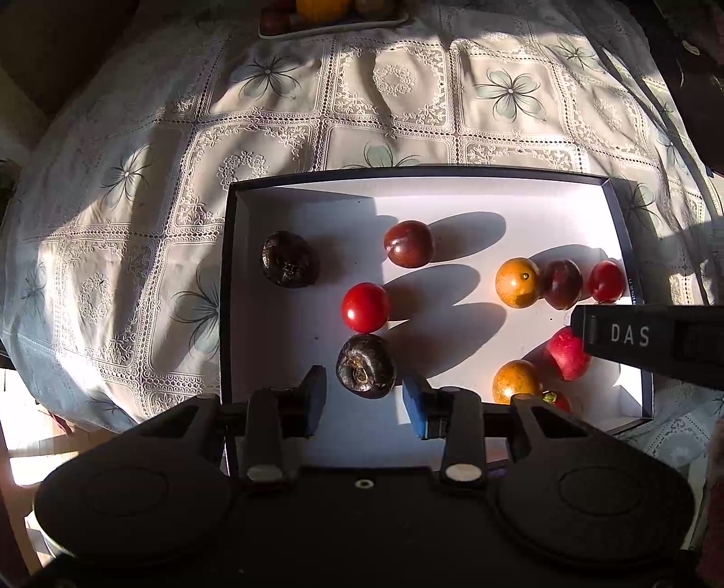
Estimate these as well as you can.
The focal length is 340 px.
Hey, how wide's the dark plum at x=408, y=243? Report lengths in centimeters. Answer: 3.4
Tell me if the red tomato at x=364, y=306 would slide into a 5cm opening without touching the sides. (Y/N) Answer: Y
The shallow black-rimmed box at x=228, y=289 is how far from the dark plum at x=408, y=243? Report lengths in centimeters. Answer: 13.0
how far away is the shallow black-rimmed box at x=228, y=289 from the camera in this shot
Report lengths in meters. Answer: 0.223
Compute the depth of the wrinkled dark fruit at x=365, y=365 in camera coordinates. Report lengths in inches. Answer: 8.3
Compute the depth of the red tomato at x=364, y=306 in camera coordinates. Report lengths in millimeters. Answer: 223
